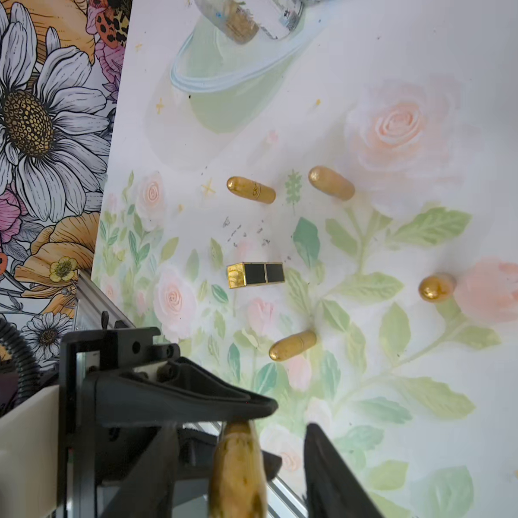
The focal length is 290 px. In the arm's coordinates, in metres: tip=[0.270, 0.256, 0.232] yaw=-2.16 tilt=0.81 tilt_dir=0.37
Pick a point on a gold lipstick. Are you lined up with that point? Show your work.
Gold lipstick: pixel (238, 467)
Going straight down, the gripper lands at: (401, 324)
Gap right in the image ≈ -0.002 m
Gap up in the image ≈ -0.012 m
Image right, in the arm's axes = (cos(yaw), sin(yaw)) = (cos(-2.16), sin(-2.16)) = (-0.556, -0.831)
Image up, in the arm's axes = (-sin(yaw), cos(yaw)) = (0.831, -0.556)
Move = gap right · image right + gap up · image up = -0.002 · (-0.556, -0.831) + (-0.012) · (0.831, -0.556) = (-0.009, 0.008) m
Goal = tip + move = (0.270, 0.256) + (-0.009, 0.008) = (0.261, 0.264) m
Distance to move = √((-0.009)² + 0.008²) = 0.012 m
Lined up (within 0.02 m)? 0.012 < 0.02, so yes
